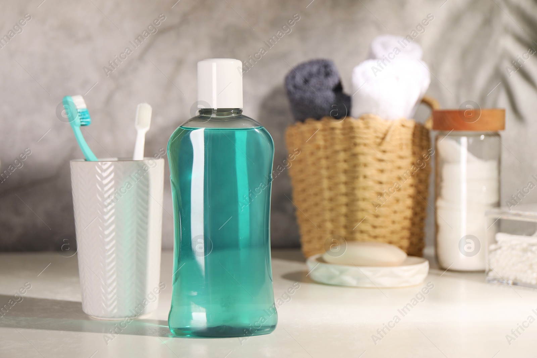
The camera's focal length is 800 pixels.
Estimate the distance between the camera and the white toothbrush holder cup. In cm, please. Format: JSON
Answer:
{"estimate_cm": 62.4}
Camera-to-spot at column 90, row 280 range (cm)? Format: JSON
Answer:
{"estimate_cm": 62.8}
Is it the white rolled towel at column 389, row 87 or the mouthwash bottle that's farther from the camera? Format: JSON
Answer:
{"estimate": "white rolled towel"}
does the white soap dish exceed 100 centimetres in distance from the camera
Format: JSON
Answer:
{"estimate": false}
